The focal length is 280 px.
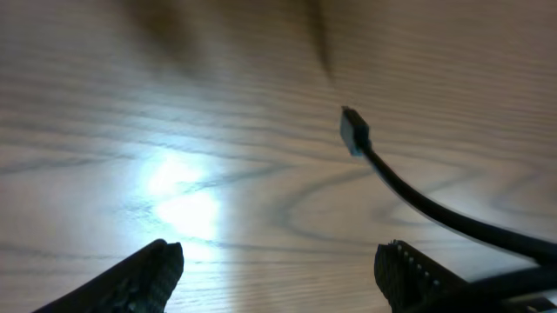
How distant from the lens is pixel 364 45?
7.10 inches

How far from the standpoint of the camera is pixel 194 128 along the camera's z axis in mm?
170

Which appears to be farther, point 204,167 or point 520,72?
point 520,72

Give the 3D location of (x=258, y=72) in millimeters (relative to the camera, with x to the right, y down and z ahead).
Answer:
(-13, -50, 168)

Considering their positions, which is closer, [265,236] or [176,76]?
[176,76]

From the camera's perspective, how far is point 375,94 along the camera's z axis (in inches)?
7.75

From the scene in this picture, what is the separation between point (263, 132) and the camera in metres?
0.18

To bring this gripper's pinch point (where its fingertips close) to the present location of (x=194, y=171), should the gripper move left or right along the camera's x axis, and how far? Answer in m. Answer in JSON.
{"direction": "left", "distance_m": 0.054}

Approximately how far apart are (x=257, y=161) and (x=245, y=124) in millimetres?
27

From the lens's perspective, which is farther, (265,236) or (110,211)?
(265,236)

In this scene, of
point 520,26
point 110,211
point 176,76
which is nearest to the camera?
point 176,76

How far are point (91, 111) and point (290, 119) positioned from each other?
114 mm

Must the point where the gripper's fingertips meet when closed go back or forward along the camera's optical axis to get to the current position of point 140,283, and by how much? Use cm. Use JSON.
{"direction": "back", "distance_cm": 2.0}

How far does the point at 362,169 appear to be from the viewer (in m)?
0.22

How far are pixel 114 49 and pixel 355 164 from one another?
171 millimetres

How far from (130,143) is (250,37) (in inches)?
3.63

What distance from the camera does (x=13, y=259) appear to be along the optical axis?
171 millimetres

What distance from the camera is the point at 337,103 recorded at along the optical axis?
19.1 centimetres

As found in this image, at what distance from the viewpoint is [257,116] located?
179 mm

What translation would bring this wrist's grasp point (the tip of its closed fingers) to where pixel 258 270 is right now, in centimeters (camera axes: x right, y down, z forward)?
(-1.7, 6.1, 13.8)

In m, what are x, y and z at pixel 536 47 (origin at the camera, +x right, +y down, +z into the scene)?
(0.203, -0.087, 0.222)

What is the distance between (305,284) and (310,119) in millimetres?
157

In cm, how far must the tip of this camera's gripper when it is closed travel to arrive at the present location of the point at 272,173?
10.6

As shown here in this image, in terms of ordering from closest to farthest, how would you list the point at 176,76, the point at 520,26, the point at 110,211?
the point at 176,76 → the point at 110,211 → the point at 520,26

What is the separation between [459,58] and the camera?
8.07 inches

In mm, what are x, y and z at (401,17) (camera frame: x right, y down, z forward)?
(77, -89, 179)

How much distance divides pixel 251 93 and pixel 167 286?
0.12 m
